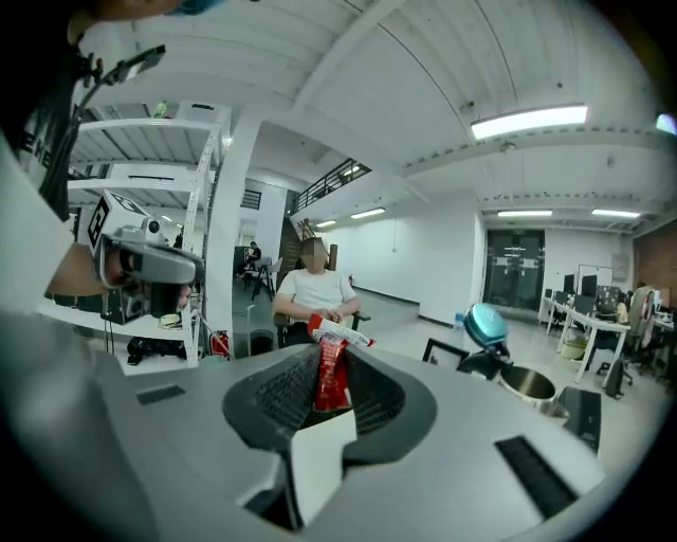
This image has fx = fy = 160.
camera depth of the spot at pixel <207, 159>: 67 cm
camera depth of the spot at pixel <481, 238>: 308 cm
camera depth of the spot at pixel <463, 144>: 152 cm
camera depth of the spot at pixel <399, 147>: 197 cm
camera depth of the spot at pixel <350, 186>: 370 cm
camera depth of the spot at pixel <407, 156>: 212 cm
